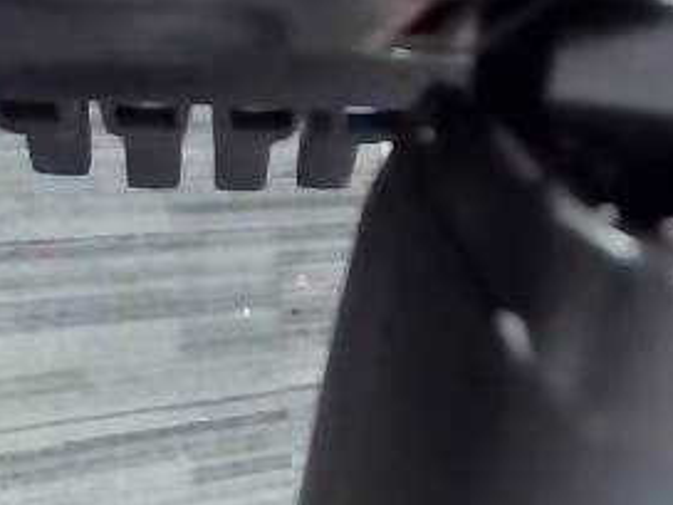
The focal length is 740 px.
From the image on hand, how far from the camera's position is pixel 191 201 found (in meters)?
0.606

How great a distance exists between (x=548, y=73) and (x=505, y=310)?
18 millimetres

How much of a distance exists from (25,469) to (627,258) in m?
0.578

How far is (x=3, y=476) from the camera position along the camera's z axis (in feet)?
1.753

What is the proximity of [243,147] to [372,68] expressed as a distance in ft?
0.173

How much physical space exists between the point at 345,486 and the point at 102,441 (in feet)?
1.807

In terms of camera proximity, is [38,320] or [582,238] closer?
[582,238]

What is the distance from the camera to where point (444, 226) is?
6.0cm

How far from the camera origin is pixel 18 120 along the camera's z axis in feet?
0.341

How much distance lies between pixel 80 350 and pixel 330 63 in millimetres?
536

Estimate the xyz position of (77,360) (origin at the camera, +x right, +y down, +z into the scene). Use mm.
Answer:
(-202, 86, 560)

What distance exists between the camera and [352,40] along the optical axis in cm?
6.6

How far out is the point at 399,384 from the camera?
0.064m

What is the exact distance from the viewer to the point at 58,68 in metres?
0.070

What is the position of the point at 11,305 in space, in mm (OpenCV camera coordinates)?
(-246, 42, 531)

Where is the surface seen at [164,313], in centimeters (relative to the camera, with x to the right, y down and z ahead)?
(-14.2, 5.1, 59.7)

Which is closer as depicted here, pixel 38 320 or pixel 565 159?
pixel 565 159

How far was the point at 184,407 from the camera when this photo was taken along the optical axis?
61.0cm

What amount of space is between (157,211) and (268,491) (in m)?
0.262

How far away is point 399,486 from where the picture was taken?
0.064 meters
